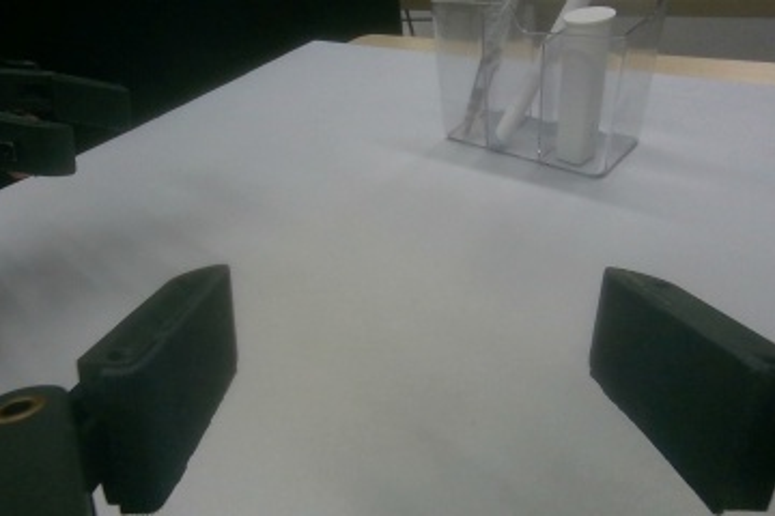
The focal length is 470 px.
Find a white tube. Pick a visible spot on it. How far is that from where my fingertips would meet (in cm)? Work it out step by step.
Where the fingertips would meet: at (406, 285), depth ≈ 11.2 cm
White tube: at (586, 33), depth ≈ 25.4 cm
Forward = object depth − fingertip depth = 25.4 − 11.2 = 14.2 cm
Right of the fingertips ≈ 11.0 cm
Down from the fingertips ≈ -12.9 cm
Straight-line distance = √(forward² + right² + down²) = √(14.2² + 11.0² + (-12.9)²) = 22.1 cm
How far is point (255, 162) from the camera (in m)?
0.400
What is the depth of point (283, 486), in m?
0.182
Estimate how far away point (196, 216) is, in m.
0.350
